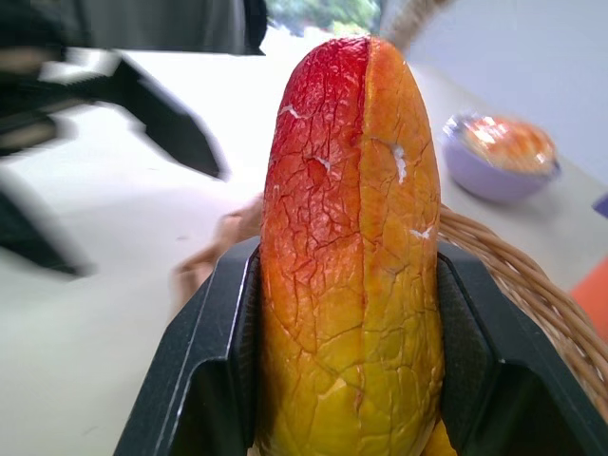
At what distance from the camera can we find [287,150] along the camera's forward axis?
7.7cm

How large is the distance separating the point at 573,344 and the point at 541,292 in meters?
0.028

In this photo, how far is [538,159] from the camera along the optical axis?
396mm

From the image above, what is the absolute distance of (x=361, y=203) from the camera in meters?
0.066

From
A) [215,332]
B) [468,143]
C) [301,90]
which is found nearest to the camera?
[215,332]

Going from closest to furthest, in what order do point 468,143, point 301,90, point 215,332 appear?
point 215,332, point 301,90, point 468,143

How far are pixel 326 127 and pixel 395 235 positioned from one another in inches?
0.99

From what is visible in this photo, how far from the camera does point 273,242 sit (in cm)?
7.2

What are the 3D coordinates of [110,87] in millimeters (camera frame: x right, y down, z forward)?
(-83, -61, 163)

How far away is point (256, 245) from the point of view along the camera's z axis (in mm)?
83

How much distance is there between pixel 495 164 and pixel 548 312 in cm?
24.5

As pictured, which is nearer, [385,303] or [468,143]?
[385,303]

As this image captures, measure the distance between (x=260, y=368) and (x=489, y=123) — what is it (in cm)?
44.6

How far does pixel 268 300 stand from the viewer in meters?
0.069

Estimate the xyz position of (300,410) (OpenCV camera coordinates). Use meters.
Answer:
(0.000, 0.030, 0.061)

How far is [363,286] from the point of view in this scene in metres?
0.063

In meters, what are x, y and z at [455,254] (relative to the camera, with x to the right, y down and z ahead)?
(0.032, 0.005, 0.077)

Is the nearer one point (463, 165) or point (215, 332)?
point (215, 332)

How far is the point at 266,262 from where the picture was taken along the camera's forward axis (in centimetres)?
7.3

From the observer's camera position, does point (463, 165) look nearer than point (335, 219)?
No

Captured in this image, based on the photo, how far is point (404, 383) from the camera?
6.2cm

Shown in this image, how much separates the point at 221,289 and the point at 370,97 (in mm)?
46

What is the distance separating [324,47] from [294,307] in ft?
0.188
